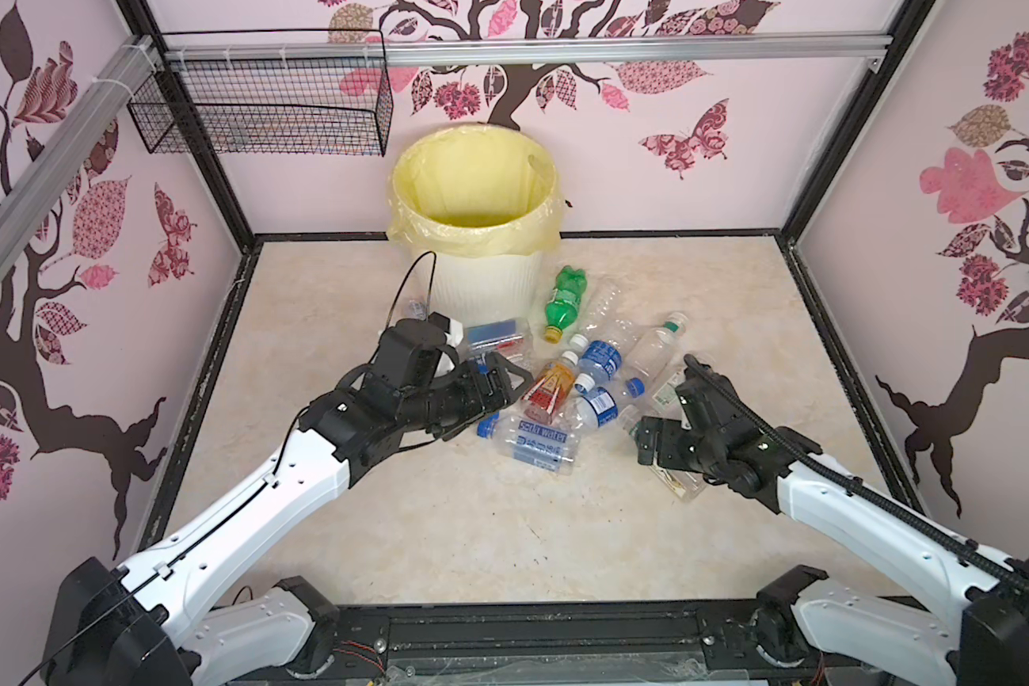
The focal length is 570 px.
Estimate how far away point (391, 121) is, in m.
0.959
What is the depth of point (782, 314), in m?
1.113
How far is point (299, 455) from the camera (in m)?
0.512
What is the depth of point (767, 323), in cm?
109.5
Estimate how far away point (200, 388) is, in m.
1.057
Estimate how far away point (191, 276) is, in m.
1.060
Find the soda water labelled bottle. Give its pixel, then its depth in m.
(542, 446), 0.874 m
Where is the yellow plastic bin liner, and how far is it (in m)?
(461, 191), 1.079 m
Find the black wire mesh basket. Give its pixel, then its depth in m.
(159, 135), 0.900 m
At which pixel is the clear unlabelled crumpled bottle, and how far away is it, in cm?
(603, 311), 104.7 cm
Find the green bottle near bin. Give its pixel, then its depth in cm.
(569, 285), 109.3 cm
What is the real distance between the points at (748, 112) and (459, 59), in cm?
55.5
